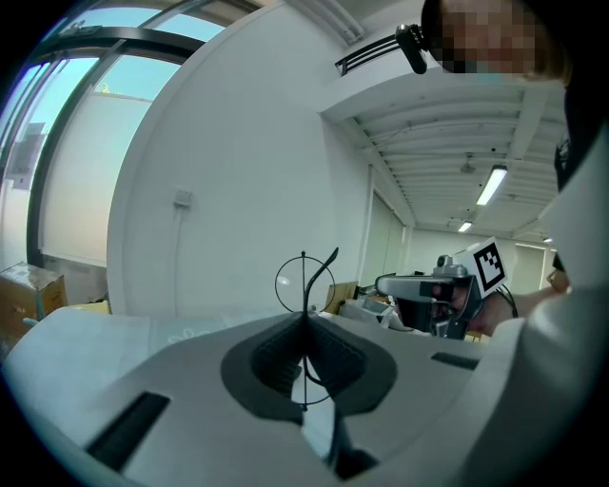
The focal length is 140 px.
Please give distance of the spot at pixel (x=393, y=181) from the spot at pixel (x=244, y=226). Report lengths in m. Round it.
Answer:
2.77 meters
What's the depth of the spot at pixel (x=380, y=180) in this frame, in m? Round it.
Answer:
2.23 meters
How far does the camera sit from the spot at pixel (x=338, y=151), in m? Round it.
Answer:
1.37 meters
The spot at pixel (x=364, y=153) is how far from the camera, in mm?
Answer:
1677 millimeters
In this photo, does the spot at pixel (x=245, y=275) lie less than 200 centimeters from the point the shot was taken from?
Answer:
yes
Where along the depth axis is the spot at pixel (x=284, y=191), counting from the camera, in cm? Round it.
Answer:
99 centimeters
